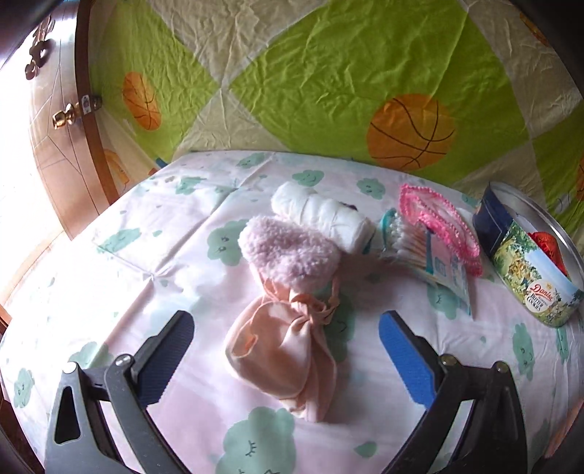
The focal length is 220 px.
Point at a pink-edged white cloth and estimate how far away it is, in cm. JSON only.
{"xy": [438, 219], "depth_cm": 16.4}
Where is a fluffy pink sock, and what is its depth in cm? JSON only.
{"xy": [287, 252], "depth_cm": 14.4}
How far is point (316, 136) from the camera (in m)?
0.336
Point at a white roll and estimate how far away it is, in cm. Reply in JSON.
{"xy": [322, 214], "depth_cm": 16.3}
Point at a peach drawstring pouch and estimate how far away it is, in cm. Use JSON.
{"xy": [287, 349], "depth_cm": 11.9}
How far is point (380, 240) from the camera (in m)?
0.164
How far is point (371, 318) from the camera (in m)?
0.154
